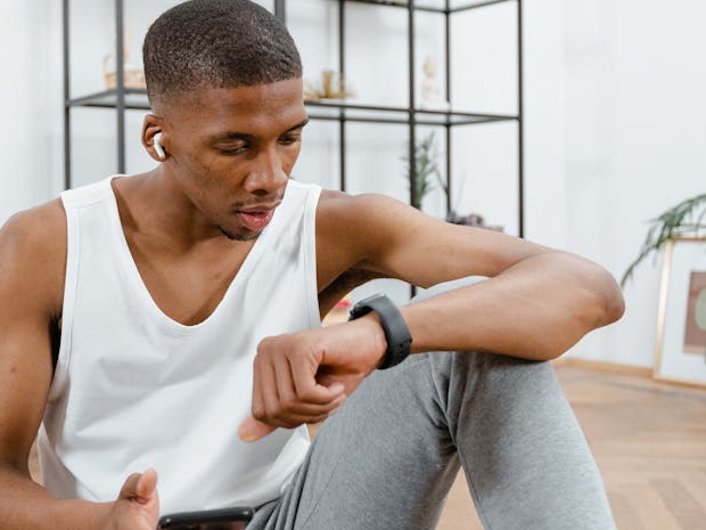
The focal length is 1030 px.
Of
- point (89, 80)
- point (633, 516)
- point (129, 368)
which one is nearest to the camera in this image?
point (129, 368)

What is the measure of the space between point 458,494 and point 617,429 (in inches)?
35.8

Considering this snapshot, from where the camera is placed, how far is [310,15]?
13.2 ft

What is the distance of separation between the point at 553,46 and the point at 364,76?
1.09 m

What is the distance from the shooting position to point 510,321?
1085 millimetres

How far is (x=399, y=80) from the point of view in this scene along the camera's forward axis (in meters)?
4.37

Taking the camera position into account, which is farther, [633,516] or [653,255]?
[653,255]

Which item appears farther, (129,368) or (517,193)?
(517,193)

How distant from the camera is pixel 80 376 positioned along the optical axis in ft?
3.68

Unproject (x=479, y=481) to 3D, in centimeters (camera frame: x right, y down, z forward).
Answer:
(13, 22, 107)

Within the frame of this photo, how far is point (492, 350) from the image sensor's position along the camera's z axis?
107cm

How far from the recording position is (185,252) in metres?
1.19

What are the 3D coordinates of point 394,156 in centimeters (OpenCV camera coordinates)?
(17, -45, 431)

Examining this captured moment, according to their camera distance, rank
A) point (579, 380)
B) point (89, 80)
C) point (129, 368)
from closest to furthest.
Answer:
point (129, 368)
point (89, 80)
point (579, 380)

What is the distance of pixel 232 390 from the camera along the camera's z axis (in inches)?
46.1

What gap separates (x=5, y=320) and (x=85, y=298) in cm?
9

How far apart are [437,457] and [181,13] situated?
564 mm

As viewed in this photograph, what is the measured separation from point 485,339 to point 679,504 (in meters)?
1.63

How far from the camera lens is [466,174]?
4604mm

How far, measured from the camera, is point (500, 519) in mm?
1047

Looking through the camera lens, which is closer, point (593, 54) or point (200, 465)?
point (200, 465)

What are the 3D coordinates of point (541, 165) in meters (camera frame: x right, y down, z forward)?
(0.86, -0.46, 4.82)

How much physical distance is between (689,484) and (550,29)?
2.72m
